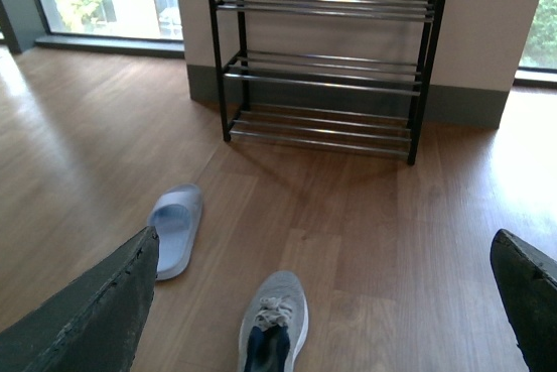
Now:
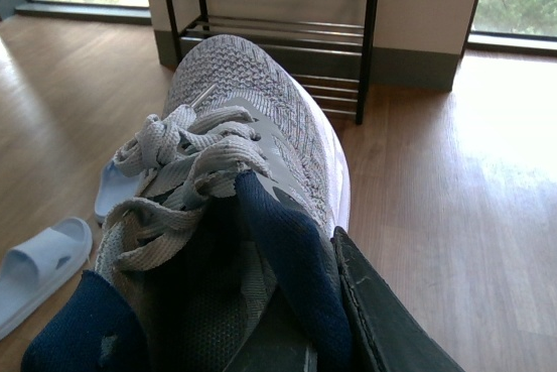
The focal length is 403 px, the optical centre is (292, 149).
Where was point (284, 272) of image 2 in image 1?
on the gripper
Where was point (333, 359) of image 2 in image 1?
on the gripper
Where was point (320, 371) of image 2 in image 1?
on the gripper
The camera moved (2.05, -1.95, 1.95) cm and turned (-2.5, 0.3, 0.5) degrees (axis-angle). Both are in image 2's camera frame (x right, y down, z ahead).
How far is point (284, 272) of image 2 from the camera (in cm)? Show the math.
In image 1: it moves with the camera, so can't triangulate
Depth ≈ 7.1 cm
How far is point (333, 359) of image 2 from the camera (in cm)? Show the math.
In image 1: it moves with the camera, so can't triangulate
Depth ≈ 6.3 cm
